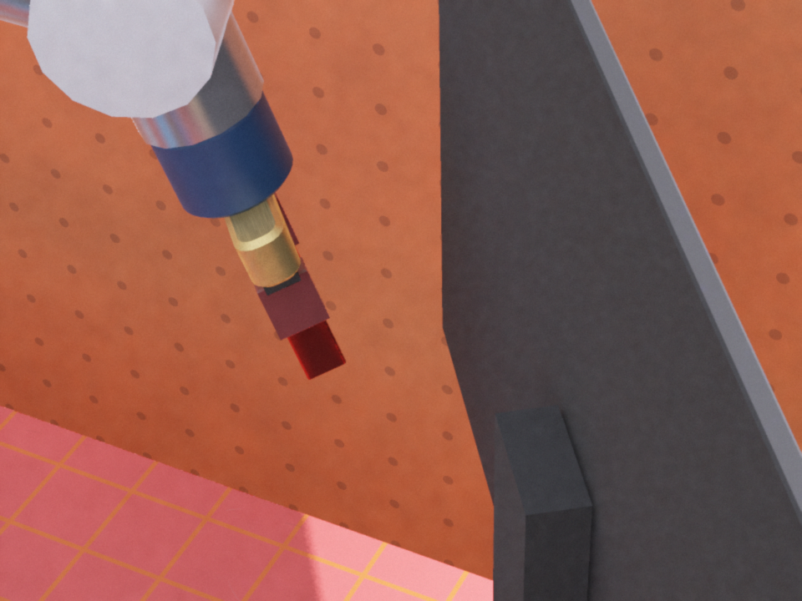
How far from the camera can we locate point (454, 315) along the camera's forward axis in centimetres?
102.7

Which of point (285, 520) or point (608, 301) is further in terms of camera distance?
point (285, 520)

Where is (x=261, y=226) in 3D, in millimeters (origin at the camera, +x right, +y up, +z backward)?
(-67, 35, -945)

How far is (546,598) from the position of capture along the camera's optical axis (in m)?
0.751

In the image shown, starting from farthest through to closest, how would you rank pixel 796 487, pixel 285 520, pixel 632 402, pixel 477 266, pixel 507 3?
pixel 285 520 → pixel 477 266 → pixel 507 3 → pixel 632 402 → pixel 796 487

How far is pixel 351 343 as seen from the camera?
1289mm

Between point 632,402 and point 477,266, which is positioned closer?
point 632,402

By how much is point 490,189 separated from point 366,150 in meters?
0.323

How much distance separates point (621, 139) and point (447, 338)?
46.0cm

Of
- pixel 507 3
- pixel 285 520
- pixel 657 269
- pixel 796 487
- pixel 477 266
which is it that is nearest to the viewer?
pixel 796 487

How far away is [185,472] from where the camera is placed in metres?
1.134

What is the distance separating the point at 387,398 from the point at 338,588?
0.848ft

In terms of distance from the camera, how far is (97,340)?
4.630 feet

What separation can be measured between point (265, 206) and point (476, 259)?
4.28 inches

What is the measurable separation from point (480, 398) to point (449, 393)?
11.96 inches

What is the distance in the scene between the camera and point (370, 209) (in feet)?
3.960

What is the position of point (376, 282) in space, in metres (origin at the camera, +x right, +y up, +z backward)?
(-0.016, 0.011, -1.243)

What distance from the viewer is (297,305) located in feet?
3.205

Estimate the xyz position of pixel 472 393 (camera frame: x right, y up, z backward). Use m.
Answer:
(0.036, -0.047, -0.997)

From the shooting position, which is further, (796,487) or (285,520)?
(285,520)

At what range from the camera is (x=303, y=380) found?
133.3 cm

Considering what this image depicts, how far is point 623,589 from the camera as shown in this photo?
693 millimetres
